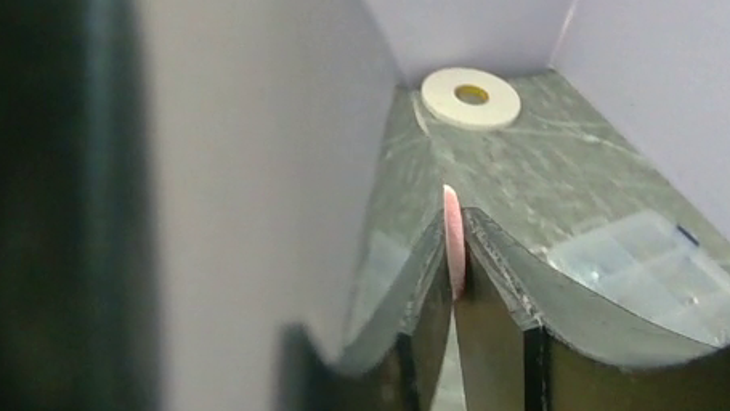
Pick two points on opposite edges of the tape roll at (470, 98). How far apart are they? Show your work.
Physical span ~ 12.2 cm
Edges: (422, 98), (519, 98)
Span in the image = 519 - 422 = 97 px
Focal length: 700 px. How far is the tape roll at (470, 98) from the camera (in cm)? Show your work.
Distance from the camera = focal length * physical span / span in the image = 700 * 12.2 / 97 = 88.0 cm
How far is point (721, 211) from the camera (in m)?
0.73
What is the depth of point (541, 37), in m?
0.94
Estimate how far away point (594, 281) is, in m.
0.59
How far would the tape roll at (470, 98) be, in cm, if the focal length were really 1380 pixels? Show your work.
Distance from the camera = focal length * physical span / span in the image = 1380 * 12.2 / 97 = 173.6 cm
